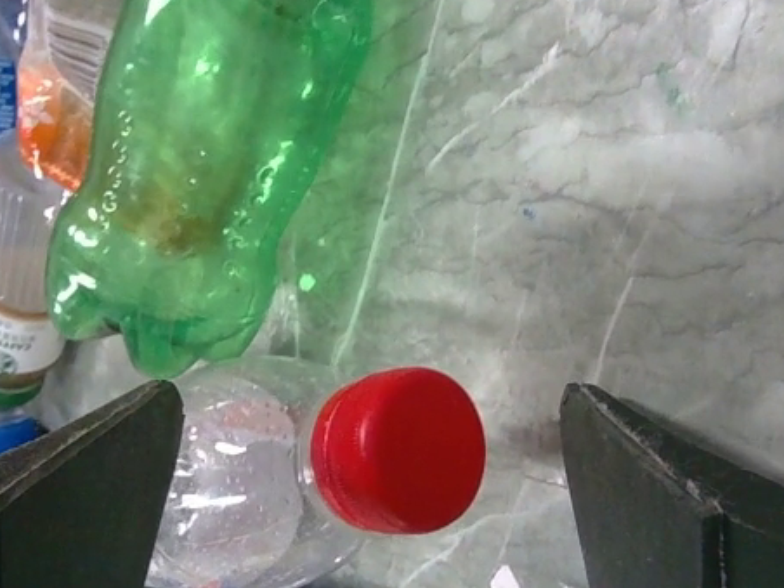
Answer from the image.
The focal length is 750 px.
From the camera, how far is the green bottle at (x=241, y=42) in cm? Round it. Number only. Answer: 17
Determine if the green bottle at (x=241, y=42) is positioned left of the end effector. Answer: yes
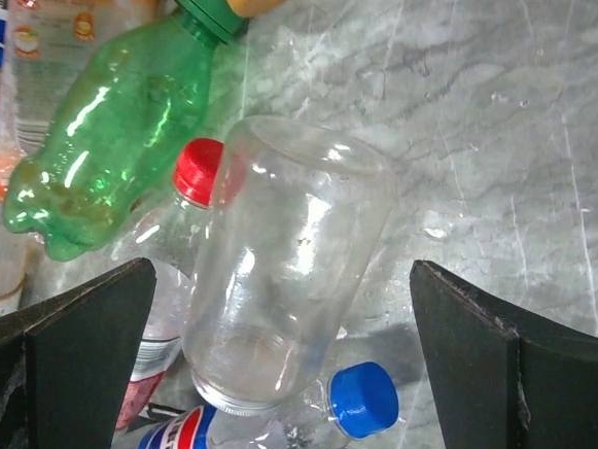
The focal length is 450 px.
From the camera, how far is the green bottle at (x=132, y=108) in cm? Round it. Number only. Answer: 21
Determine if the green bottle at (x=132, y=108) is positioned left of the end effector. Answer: yes
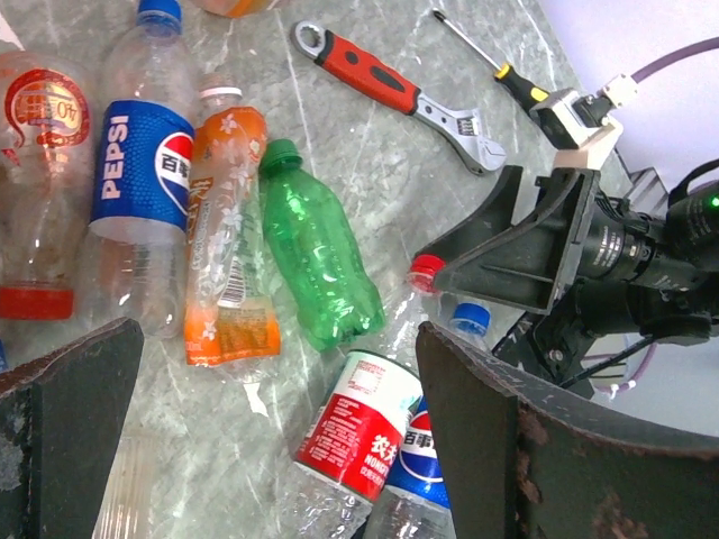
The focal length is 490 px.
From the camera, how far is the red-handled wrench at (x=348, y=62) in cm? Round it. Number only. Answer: 43
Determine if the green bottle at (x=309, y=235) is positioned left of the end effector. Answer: no
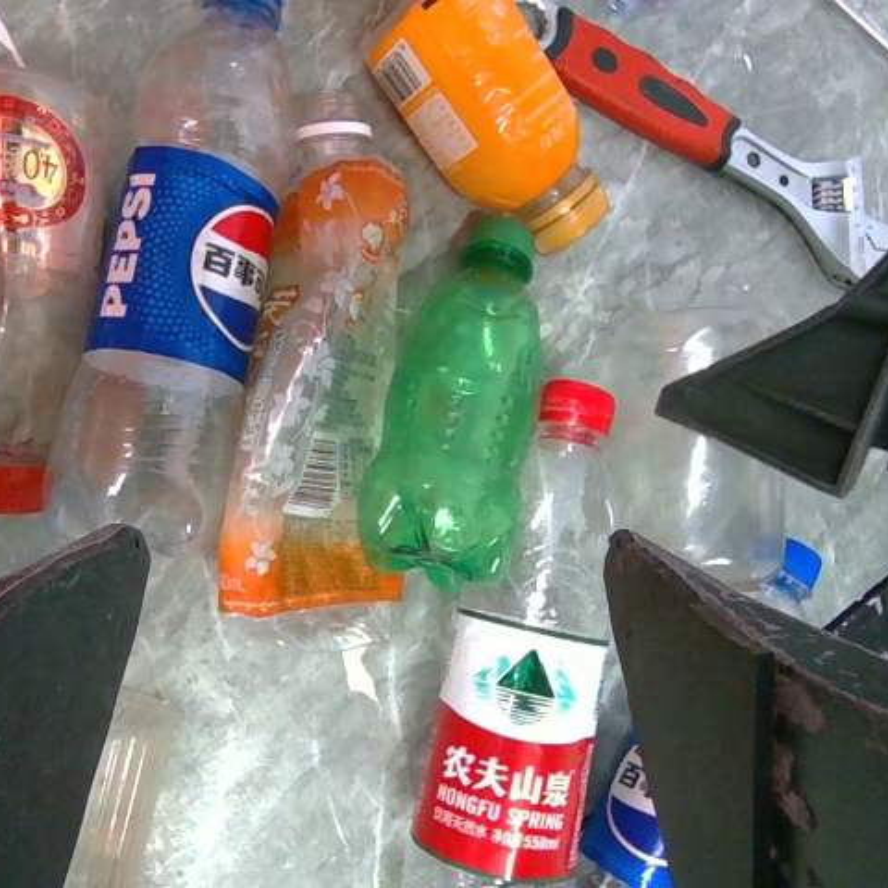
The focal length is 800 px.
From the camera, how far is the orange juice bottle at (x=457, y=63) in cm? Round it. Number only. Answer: 31
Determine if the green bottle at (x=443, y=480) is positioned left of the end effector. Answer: no
